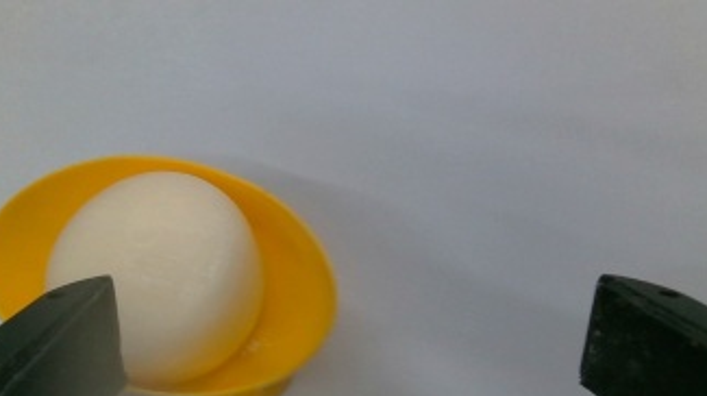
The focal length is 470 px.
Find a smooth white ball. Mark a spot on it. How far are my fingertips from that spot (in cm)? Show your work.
Where the fingertips would meet: at (343, 288), depth ≈ 11.2 cm
Smooth white ball: at (162, 233), depth ≈ 14.9 cm
Ahead = object depth - fingertip depth = 14.9 - 11.2 = 3.7 cm
Right of the fingertips ≈ -5.4 cm
Down from the fingertips ≈ -1.5 cm
Total distance = √(ahead² + right² + down²) = √(3.7² + (-5.4)² + (-1.5)²) = 6.7 cm
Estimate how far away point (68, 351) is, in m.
0.074
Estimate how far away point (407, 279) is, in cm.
19.1
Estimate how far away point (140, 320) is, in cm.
14.5
